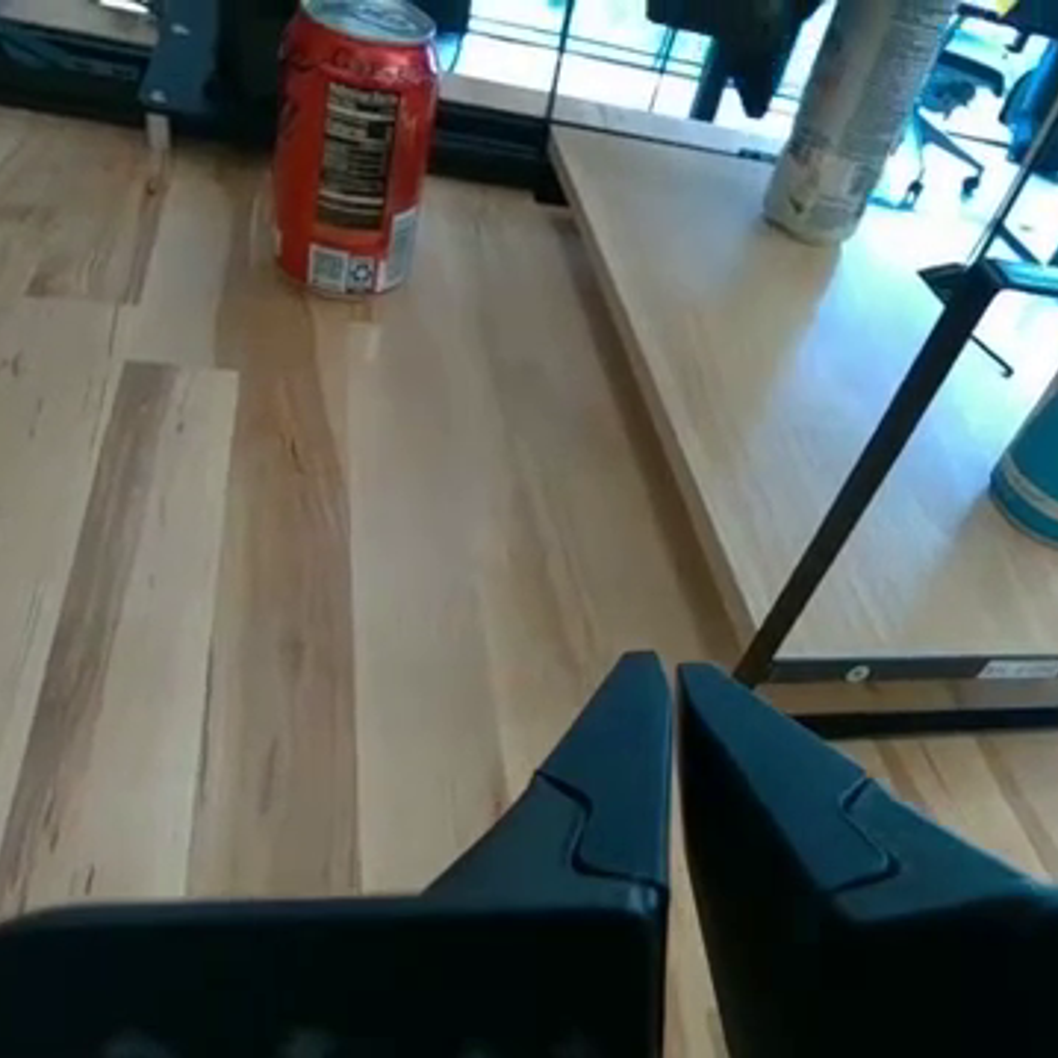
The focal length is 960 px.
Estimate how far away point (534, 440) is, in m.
0.414
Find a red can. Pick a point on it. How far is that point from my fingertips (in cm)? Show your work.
Where the fingertips would meet: pixel (694, 695), depth ~ 10.9 cm
Red can: pixel (369, 172), depth ~ 40.3 cm
Forward = object depth - fingertip depth = 40.3 - 10.9 = 29.4 cm
Right of the fingertips ~ -10.8 cm
Down from the fingertips ~ -17.1 cm
Distance = sqrt(forward**2 + right**2 + down**2) = sqrt(29.4**2 + (-10.8)**2 + (-17.1)**2) = 35.7 cm
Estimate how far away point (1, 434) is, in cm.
33.7
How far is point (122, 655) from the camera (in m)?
0.285
